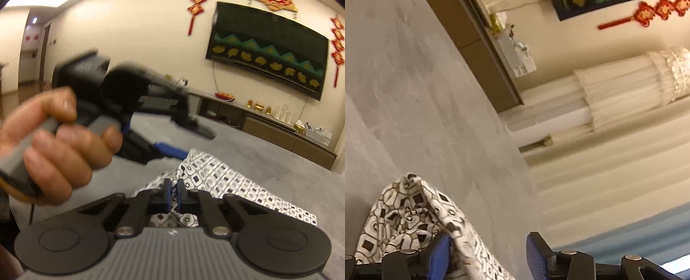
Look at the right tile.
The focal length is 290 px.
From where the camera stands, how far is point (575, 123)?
2119 mm

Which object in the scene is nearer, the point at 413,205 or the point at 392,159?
the point at 413,205

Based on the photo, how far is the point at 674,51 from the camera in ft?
6.18

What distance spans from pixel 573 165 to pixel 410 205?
2.06m

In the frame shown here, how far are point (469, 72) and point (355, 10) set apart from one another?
39.6 centimetres

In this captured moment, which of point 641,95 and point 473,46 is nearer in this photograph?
point 473,46

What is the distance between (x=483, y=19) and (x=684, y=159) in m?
1.60

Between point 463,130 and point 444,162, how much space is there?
12.4 centimetres

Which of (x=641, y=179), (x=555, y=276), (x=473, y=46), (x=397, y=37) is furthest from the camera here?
(x=641, y=179)

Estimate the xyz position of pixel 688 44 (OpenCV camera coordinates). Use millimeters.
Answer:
(1491, -871, 2168)

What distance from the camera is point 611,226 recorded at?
183.9 cm

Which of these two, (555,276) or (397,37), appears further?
(397,37)

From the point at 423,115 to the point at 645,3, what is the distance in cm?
210.6

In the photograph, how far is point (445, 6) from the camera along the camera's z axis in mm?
1346

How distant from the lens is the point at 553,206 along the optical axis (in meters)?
2.06

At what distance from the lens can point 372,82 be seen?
9.68 inches

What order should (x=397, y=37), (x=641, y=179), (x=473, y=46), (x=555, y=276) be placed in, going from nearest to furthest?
(x=555, y=276) → (x=397, y=37) → (x=473, y=46) → (x=641, y=179)

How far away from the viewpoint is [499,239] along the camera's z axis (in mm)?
443

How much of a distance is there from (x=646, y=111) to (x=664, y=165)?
0.47 metres

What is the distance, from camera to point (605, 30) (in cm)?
202.0

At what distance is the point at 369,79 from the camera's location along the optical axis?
9.55 inches

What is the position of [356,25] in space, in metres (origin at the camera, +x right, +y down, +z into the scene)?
(-0.154, -0.118, 0.243)

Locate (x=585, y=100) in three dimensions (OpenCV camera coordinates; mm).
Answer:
(474, -283, 2007)
